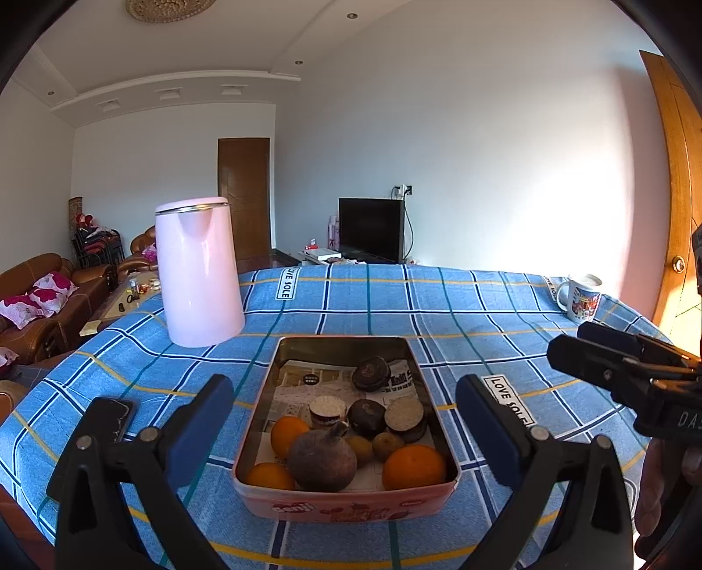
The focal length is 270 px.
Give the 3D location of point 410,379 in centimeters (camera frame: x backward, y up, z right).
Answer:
(-27.7, -8.6, 7.4)

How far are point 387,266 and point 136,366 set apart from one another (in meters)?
0.489

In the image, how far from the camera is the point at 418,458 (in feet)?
0.523

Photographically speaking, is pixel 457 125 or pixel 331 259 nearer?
pixel 457 125

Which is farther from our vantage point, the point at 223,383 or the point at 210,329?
the point at 210,329

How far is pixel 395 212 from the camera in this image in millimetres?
1690

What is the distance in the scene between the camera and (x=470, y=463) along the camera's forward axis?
181 mm

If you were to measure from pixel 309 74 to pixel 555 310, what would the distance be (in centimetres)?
373.4

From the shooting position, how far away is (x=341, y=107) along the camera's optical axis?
2.178 m

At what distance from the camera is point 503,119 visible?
1.006m

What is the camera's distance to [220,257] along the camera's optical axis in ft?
1.178

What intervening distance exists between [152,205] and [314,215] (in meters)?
2.554

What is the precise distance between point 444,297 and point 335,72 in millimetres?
2916

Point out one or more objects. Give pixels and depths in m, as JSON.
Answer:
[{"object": "pink tin", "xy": [347, 496], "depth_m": 0.127}]

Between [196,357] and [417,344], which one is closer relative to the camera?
[196,357]

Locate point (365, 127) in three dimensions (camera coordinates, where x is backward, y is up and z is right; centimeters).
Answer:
(-198.0, 149.8, 19.0)

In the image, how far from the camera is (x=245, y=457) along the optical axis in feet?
0.529

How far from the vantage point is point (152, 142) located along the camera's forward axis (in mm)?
2733
